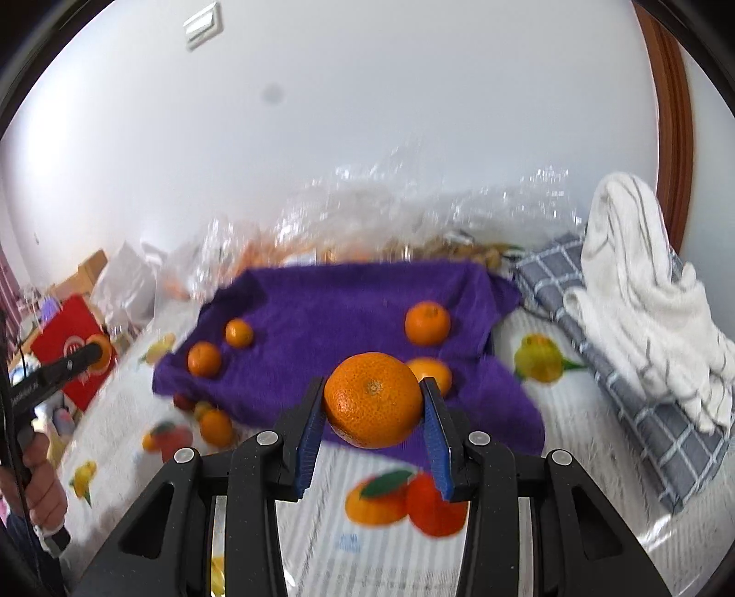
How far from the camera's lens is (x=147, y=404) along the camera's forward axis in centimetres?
25.4

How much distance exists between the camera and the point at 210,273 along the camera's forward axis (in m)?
0.399

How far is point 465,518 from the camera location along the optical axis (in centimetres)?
14.1

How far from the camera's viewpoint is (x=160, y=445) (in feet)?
0.684

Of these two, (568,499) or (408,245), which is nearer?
(568,499)

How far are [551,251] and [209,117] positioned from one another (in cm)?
58.9

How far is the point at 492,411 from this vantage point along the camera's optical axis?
0.161m

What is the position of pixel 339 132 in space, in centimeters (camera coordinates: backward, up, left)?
(-36.5, 27.3, 5.2)

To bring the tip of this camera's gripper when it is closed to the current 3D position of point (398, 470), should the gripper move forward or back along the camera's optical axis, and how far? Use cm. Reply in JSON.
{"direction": "forward", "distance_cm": 5.0}

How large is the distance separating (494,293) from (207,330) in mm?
340

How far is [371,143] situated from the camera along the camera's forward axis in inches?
14.52

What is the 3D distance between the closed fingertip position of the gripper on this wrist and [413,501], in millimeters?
98

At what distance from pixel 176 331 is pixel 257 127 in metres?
0.358

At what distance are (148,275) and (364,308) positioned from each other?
1.740 ft

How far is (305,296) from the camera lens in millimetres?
365

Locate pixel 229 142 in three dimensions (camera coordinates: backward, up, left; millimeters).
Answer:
(-389, 304, 255)

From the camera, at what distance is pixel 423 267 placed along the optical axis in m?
0.322

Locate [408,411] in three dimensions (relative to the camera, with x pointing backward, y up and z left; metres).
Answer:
(-0.099, -0.036, -0.013)

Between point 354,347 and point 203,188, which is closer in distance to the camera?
point 354,347

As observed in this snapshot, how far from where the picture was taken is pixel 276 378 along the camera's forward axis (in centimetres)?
26.2

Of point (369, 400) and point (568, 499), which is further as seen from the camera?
point (369, 400)

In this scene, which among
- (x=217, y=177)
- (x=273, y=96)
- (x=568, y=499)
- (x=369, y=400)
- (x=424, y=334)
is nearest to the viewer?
(x=568, y=499)

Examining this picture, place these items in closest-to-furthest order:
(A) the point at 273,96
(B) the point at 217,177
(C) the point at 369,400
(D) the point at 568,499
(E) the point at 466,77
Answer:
(D) the point at 568,499 → (C) the point at 369,400 → (E) the point at 466,77 → (A) the point at 273,96 → (B) the point at 217,177

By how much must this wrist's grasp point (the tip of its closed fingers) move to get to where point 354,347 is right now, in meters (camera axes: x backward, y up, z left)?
(-0.150, 0.002, 0.019)

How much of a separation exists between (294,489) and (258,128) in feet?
1.639

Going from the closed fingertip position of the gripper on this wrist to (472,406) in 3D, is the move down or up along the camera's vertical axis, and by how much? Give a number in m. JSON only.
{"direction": "down", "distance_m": 0.031}

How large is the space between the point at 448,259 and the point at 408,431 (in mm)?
252
